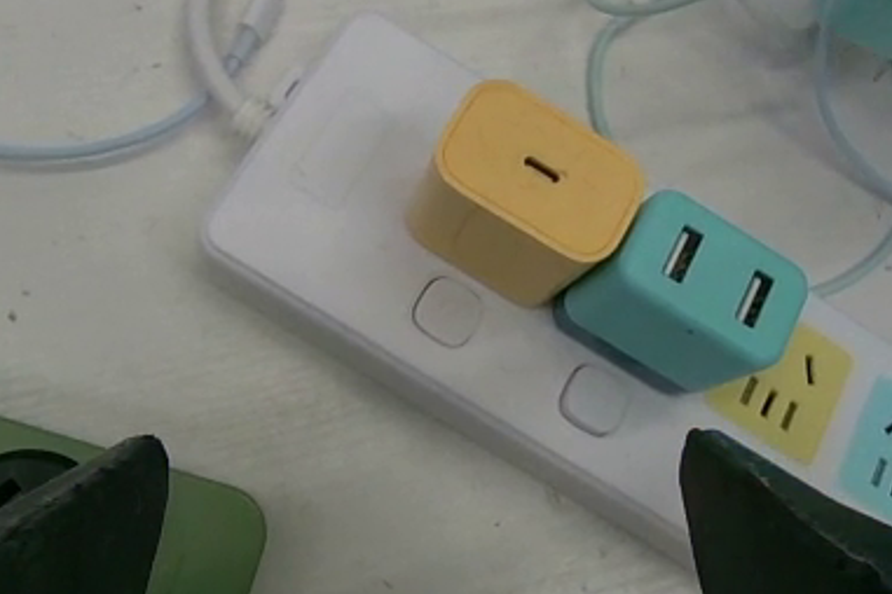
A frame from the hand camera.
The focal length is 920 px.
Prompt: In the camera frame (x right, y down, z forward), what are the coordinates of the white power strip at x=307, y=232 if the origin is placed at the point where the gripper's fingertips meet? Use m.
Response: (-0.031, -0.040, 0.066)

Prompt: Tell me the coordinates of the yellow plug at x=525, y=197 in the camera's frame of reference, where the axes are x right, y down, z forward, in m.
Response: (0.010, -0.020, 0.184)

